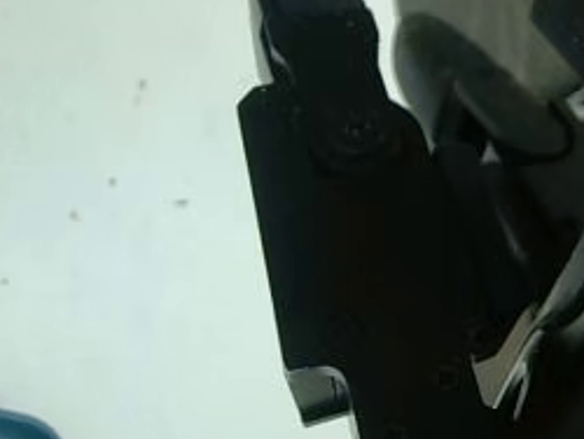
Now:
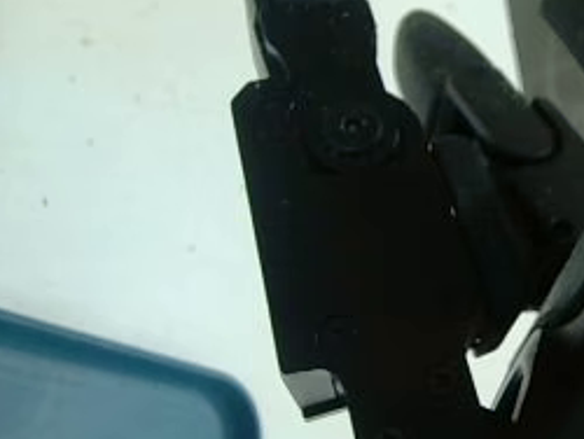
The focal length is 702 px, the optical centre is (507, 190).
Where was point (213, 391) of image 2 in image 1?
[18, 433]
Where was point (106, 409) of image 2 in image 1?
out of view
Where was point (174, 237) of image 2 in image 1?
out of view
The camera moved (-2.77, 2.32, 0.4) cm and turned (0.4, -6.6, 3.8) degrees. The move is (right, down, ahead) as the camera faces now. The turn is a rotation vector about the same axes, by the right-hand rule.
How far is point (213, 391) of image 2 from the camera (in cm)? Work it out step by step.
Same point in image 1: (18, 433)
Lens distortion: small
With the camera's turn undone = (18, 433) rotated by (-0.4, 6.6, -3.8) degrees = (144, 449)
Parallax in x = 144 − 213 = -69 px
Pixels from centre = 144 − 507 = -363 px
Depth = (focal length × move right − pixels from centre × move ahead) ÷ parallax = (702 × (-2.77) − (-363) × 0.4) ÷ (-69) = (-1944.54 − (-145.2)) ÷ (-69) = -1799.34 ÷ (-69) = 26.1 cm
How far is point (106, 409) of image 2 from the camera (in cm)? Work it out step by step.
Same point in image 1: out of view, so can't triangulate
Estimated depth ≈ 22.4 cm
